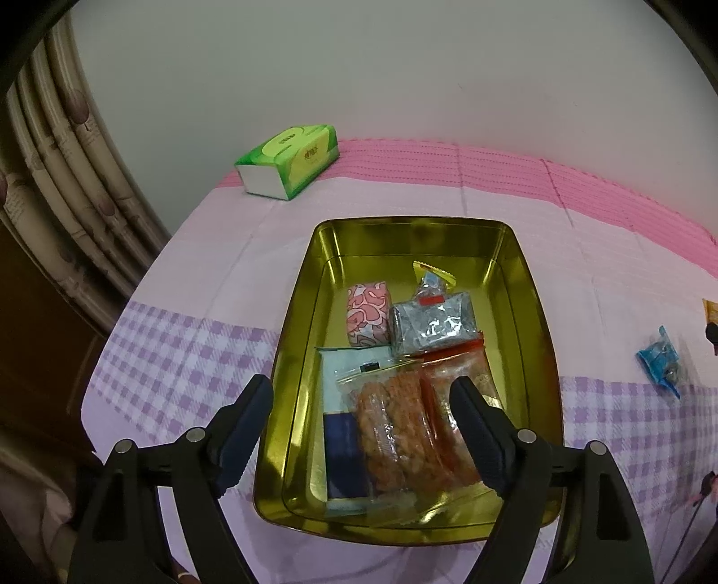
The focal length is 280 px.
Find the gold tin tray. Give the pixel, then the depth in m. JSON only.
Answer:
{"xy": [534, 315], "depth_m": 0.168}

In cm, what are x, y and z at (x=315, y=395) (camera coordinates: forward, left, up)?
(19.4, 3.3, -6.8)

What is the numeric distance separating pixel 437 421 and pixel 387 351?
6.4cm

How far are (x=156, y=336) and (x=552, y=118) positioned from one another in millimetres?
646

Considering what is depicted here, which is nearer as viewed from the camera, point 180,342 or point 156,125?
point 180,342

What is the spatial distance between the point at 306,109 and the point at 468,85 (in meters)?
0.288

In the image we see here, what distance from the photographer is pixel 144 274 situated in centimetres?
75.3

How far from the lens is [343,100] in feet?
1.258

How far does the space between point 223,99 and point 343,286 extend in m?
0.504

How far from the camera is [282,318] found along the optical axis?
23.8 cm

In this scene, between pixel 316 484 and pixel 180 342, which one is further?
pixel 180 342

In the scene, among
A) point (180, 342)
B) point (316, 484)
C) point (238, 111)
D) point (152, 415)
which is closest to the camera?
point (316, 484)

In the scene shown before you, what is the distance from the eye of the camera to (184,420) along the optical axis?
0.630 feet

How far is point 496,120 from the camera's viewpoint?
1.116ft

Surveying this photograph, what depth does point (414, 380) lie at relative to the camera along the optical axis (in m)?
0.162

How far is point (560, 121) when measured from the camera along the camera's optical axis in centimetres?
29.1

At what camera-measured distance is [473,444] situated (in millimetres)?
79

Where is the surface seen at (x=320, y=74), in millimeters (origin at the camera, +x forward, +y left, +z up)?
(347, 69, 391)
